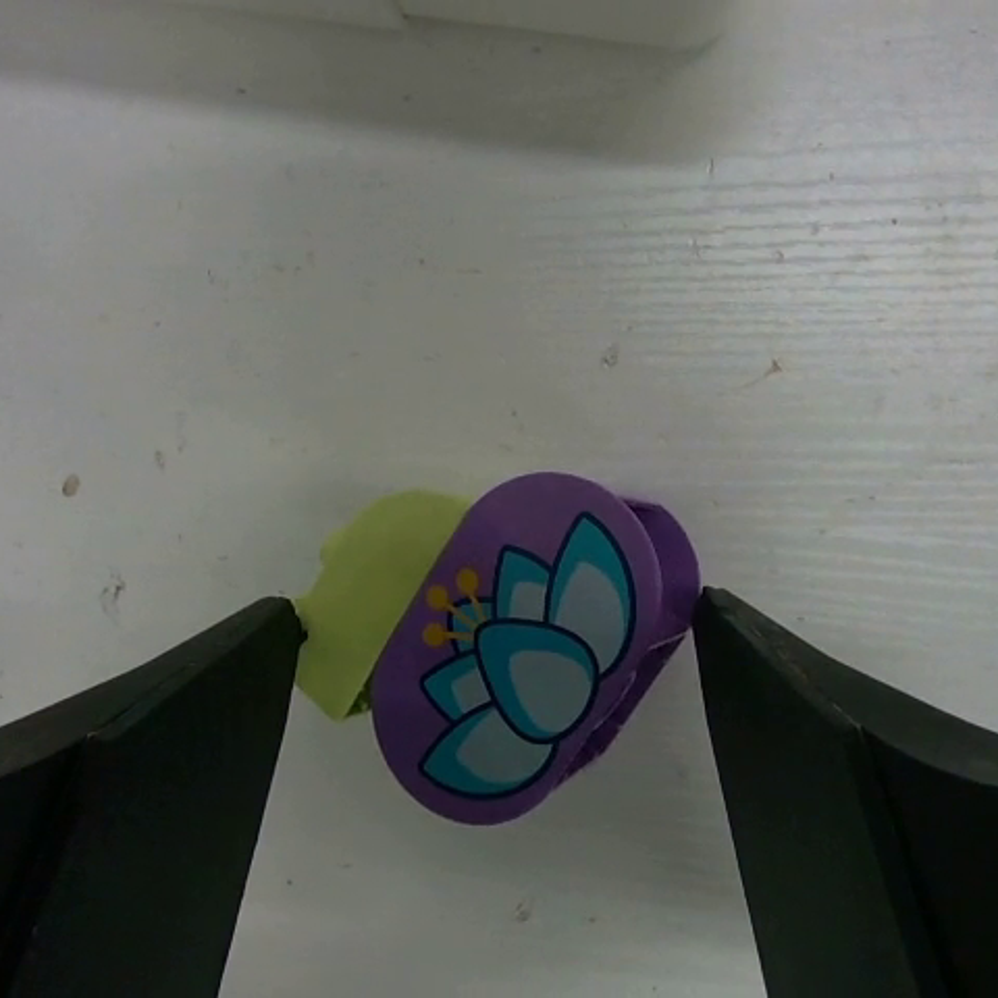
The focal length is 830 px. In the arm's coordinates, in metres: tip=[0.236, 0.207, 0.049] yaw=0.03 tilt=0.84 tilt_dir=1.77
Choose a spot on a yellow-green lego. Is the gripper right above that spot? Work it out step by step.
Yellow-green lego: pixel (371, 599)
Spot straight below the gripper: (494, 611)
Offset right in the picture ≈ -0.022 m
Offset up in the picture ≈ 0.003 m
Picture right, in the arm's axes = (cos(yaw), sin(yaw)) = (cos(0.03), sin(0.03)) = (1.000, 0.030)
Picture up, in the arm's axes = (-sin(yaw), cos(yaw)) = (-0.030, 1.000)
Move = offset right * picture right + offset up * picture up = -0.022 * (1.000, 0.030) + 0.003 * (-0.030, 1.000) = (-0.022, 0.002) m
New position = tip + move = (0.236, 0.207) + (-0.022, 0.002) = (0.214, 0.209) m
Distance to move = sqrt((-0.022)^2 + 0.002^2) = 0.022 m
Lined up (within 0.02 m)? 0.022 >= 0.02, so no
